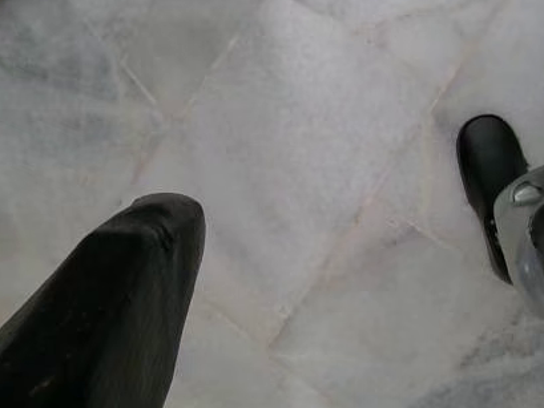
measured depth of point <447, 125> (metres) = 0.58
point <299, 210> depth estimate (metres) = 0.65
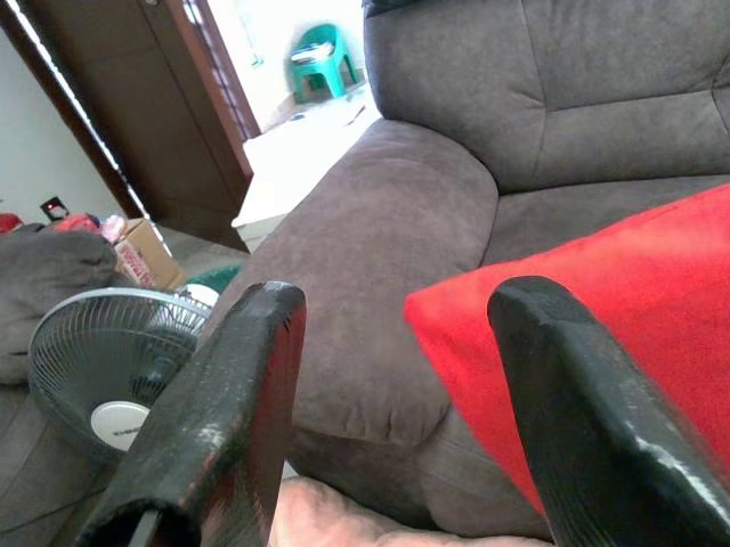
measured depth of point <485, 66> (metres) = 0.73
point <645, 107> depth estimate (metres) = 0.68
